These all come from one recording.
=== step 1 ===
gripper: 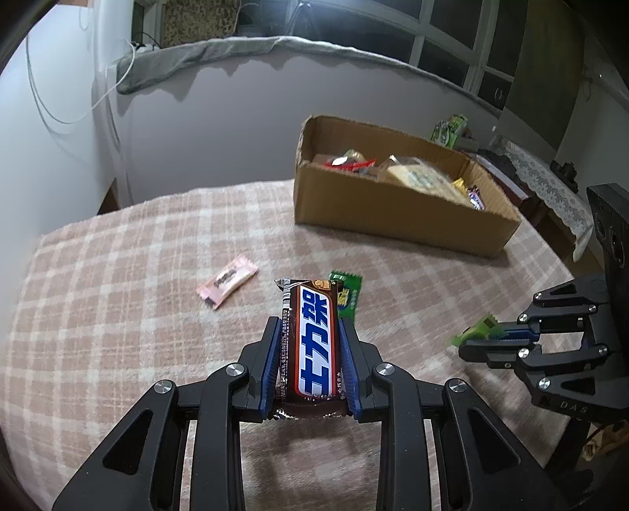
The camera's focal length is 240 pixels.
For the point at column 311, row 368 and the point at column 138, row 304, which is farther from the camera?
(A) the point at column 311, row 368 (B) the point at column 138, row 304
B

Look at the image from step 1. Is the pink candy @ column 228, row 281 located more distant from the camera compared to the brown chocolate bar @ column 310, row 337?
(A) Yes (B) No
A

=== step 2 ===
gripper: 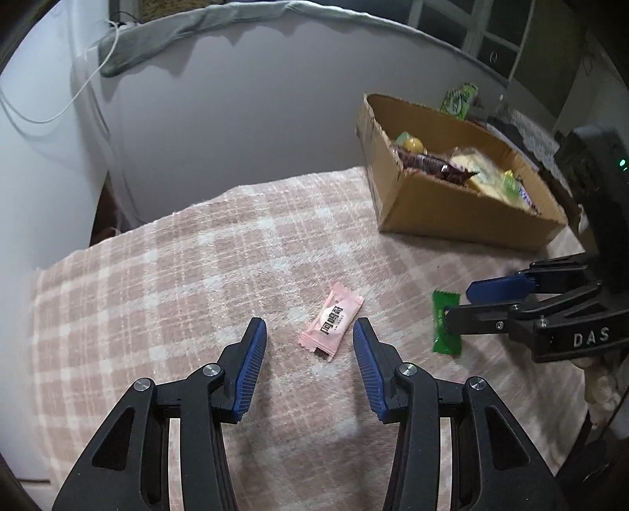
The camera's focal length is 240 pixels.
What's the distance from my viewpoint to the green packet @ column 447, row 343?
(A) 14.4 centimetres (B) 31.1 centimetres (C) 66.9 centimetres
A

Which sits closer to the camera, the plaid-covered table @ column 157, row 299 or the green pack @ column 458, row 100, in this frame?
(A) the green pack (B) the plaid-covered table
B

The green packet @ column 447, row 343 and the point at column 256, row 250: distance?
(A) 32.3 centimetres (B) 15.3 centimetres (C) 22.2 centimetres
B

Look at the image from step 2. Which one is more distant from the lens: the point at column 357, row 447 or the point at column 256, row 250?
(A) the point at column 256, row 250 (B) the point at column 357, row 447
A

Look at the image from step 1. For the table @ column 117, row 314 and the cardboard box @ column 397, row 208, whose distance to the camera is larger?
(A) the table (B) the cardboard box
B

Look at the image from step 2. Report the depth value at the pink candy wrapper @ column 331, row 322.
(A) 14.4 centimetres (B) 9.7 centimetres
A

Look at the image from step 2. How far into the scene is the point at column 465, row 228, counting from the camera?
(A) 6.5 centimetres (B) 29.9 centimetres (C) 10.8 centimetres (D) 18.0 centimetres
D

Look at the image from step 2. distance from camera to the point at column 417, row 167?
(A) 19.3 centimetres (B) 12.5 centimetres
A

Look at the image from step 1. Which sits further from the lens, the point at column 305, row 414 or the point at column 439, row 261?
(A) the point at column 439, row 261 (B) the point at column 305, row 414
A

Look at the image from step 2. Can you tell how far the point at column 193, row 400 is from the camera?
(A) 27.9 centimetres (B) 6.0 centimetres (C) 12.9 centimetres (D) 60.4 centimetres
B

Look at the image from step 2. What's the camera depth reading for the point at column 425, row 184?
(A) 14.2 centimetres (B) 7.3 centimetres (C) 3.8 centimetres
A

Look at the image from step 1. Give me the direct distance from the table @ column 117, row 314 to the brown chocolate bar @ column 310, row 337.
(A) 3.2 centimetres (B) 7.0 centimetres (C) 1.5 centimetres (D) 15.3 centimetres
D

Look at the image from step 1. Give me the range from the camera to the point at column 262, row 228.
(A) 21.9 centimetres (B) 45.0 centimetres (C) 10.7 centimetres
A

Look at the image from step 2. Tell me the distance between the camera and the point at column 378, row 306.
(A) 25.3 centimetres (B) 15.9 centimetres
B

